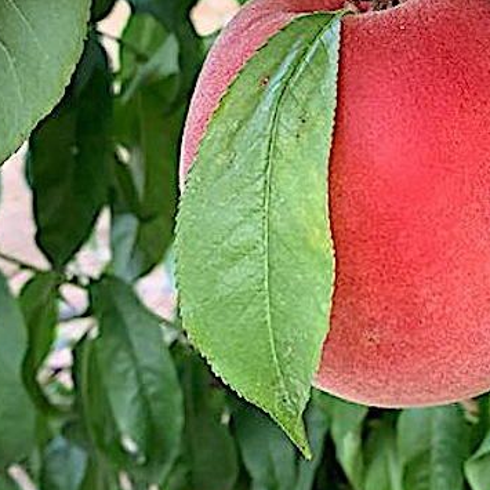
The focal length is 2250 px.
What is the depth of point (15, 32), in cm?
39.5
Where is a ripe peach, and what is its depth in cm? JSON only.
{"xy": [446, 175], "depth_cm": 40.1}
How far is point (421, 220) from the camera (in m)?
0.400
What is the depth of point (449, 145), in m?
0.402
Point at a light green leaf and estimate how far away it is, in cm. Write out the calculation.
Location: (267, 224)
Edges: (250, 398), (291, 21)
Apparent span = √((291 − 250)² + (398 − 21)²) = 379 px
Physical span ≈ 6.3 cm
Depth = focal length × physical span ÷ apparent span = 2250 × 6.3 ÷ 379 = 37.4 cm
